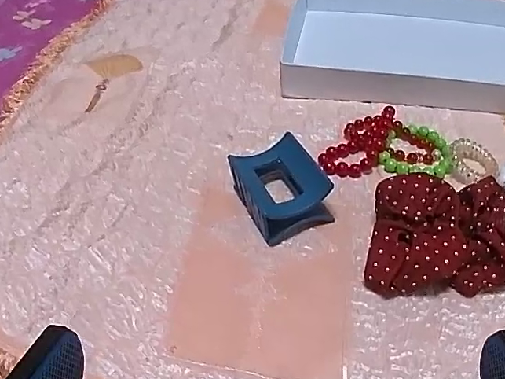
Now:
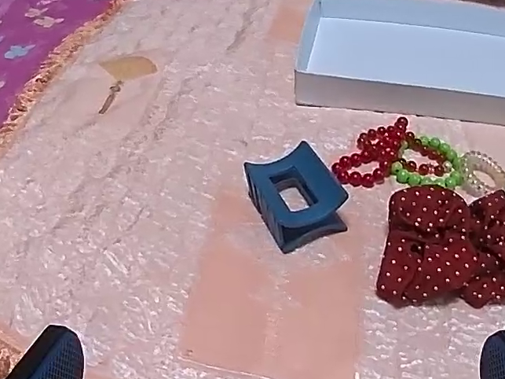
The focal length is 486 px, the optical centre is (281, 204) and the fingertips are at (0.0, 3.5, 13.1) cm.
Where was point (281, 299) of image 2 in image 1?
[267, 293]
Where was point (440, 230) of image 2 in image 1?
[428, 219]
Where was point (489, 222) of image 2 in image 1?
[479, 209]
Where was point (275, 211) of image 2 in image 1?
[260, 203]
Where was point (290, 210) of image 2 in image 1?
[275, 202]
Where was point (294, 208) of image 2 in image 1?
[279, 200]
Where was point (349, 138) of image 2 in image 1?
[335, 129]
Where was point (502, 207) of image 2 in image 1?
[492, 193]
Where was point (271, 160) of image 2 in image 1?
[256, 153]
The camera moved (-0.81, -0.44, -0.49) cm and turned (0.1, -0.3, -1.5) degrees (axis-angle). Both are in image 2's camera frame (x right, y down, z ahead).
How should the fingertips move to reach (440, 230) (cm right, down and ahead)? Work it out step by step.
In image 1: (428, 219)
Lens distortion: too large to triangulate
Estimated depth ≈ 28.3 cm
Right of the camera ≈ 9.6 cm
Down from the camera ≈ 1.6 cm
Offset = (right, down, depth) - fingertips = (9.6, 1.6, 28.3) - (0.0, 3.5, 13.1) = (9.6, -1.9, 15.2) cm
Between the fingers? no
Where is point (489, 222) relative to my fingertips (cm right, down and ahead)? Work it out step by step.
In image 1: (479, 209)
Lens distortion: too large to triangulate
Estimated depth ≈ 27.4 cm
Right of the camera ≈ 12.6 cm
Down from the camera ≈ 1.1 cm
Offset = (right, down, depth) - fingertips = (12.6, 1.1, 27.4) - (0.0, 3.5, 13.1) = (12.6, -2.4, 14.3) cm
Between the fingers? no
